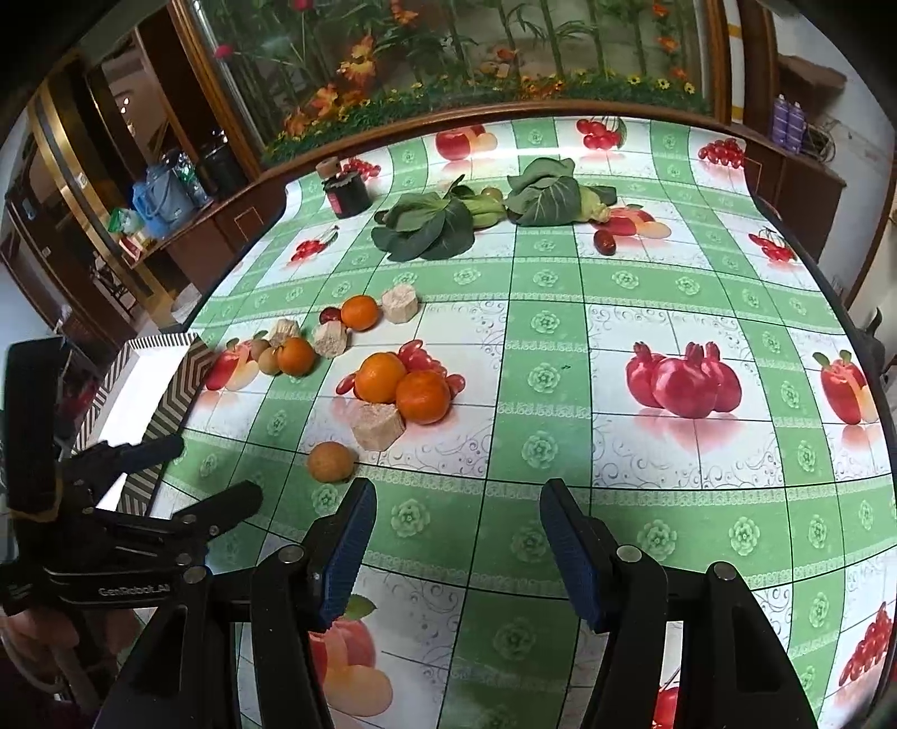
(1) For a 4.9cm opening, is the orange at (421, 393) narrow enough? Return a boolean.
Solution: true
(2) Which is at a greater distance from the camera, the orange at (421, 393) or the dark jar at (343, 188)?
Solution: the dark jar
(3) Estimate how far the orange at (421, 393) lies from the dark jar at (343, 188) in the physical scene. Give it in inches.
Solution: 14.4in
